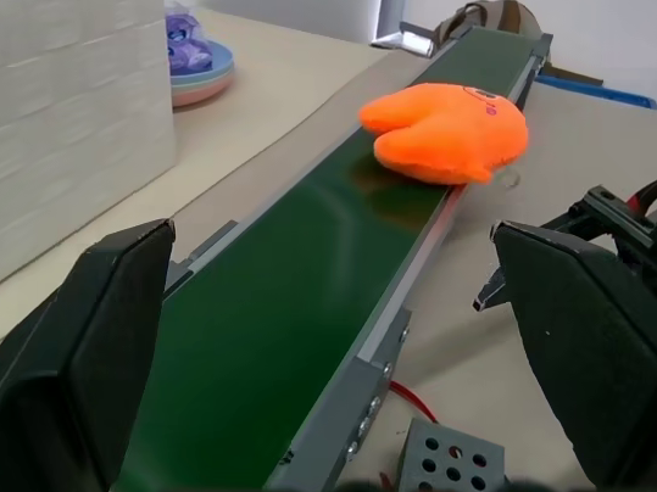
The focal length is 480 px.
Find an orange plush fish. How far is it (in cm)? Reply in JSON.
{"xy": [444, 134], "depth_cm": 28.7}
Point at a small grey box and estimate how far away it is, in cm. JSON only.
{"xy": [444, 459], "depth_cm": 19.7}
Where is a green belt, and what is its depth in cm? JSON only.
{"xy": [260, 329], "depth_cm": 20.2}
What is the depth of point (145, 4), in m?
0.341
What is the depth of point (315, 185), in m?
0.293
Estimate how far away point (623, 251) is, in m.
0.232
